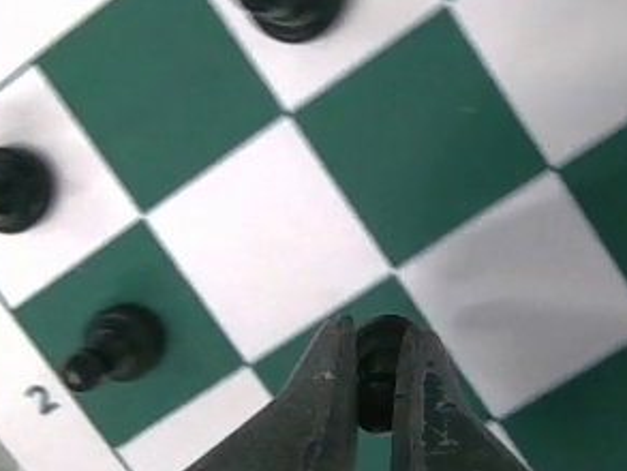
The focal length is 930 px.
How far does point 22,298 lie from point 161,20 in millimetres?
66

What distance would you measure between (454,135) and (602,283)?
4.1 centimetres

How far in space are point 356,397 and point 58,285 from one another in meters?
0.106

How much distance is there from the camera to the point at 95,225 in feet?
0.641

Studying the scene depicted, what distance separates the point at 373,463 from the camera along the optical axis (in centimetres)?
9.2

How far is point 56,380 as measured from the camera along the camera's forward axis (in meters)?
0.205

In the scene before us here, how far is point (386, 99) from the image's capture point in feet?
0.579

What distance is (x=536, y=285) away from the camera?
0.177 metres

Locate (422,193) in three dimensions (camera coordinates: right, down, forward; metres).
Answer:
(0.022, -0.008, 0.179)

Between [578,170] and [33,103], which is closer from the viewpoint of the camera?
[578,170]

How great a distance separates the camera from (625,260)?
17.2 centimetres

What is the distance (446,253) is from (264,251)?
0.037 meters

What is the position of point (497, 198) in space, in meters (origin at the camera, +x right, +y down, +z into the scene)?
(0.036, -0.007, 0.176)

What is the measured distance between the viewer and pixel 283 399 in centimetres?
10.9

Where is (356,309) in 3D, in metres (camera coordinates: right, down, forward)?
(0.009, 0.015, 0.187)

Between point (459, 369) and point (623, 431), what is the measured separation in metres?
0.035

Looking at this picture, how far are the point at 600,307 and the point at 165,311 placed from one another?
0.088 metres

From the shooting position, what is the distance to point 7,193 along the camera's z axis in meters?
0.188

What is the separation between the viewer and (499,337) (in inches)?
7.13
